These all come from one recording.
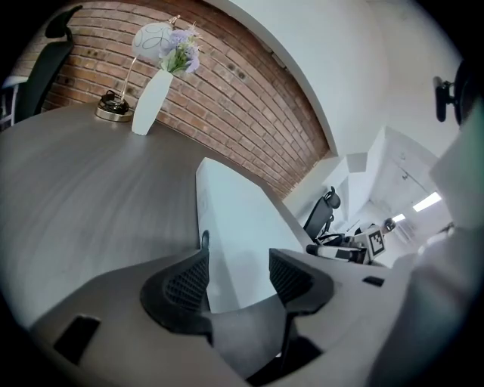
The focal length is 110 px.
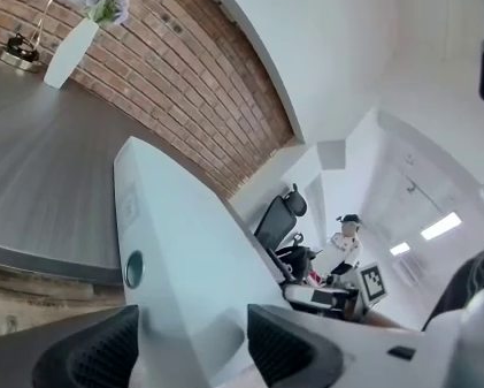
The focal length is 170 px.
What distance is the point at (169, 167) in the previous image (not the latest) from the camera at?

~26.6cm

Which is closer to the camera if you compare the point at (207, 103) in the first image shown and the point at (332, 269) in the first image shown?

the point at (332, 269) in the first image shown

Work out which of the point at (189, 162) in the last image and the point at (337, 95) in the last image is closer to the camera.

the point at (189, 162) in the last image

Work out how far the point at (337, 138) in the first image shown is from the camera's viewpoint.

~75.7cm

